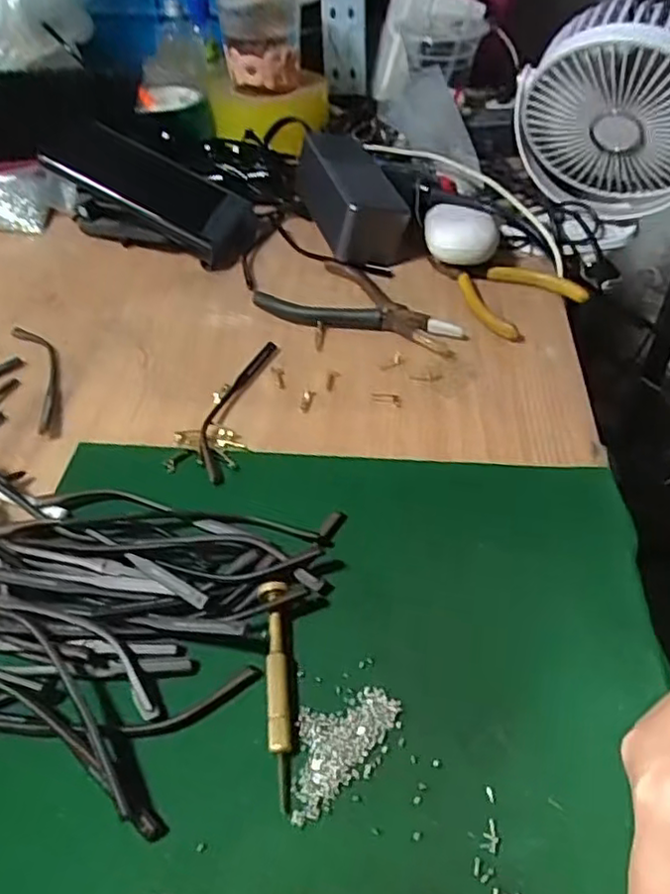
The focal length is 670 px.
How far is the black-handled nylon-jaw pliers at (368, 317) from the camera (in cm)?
48.2
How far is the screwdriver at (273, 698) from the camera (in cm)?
28.2
